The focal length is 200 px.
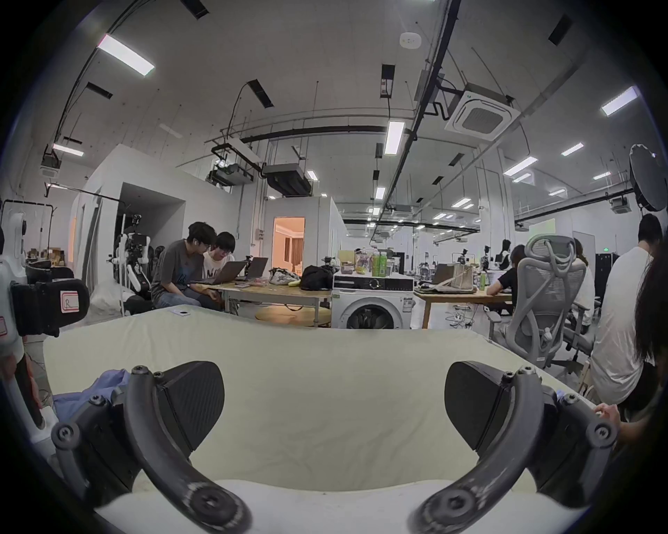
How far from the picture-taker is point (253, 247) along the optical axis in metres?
6.04

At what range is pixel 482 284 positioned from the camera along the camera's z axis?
1458 mm

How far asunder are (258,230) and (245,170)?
2.02 meters

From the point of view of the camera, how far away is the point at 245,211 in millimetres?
5877

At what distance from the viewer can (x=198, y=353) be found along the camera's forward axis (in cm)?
58.3

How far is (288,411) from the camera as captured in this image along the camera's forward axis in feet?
1.28

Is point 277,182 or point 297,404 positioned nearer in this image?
point 297,404

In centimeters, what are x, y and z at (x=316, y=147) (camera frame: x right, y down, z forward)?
(-63.3, -440.4, 643.7)

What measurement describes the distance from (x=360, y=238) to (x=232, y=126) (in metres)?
6.63

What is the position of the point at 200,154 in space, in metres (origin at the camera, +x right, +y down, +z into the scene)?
(-4.608, -3.921, 5.103)

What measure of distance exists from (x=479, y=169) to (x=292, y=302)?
7369 mm

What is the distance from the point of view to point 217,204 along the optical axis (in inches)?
200.53

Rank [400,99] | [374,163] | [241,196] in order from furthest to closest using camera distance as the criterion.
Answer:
[374,163]
[241,196]
[400,99]

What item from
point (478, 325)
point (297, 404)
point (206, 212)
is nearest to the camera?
point (297, 404)

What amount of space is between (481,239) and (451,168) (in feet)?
11.47

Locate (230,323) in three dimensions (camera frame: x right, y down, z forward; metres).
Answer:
(-0.580, 0.315, 0.990)

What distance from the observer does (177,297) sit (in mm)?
1241

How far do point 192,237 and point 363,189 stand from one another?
826.5cm

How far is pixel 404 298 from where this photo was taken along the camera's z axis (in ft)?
4.36

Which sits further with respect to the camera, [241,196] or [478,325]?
[241,196]

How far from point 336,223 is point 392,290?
623.8 cm

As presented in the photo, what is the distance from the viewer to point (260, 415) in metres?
0.35

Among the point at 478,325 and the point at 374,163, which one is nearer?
the point at 478,325
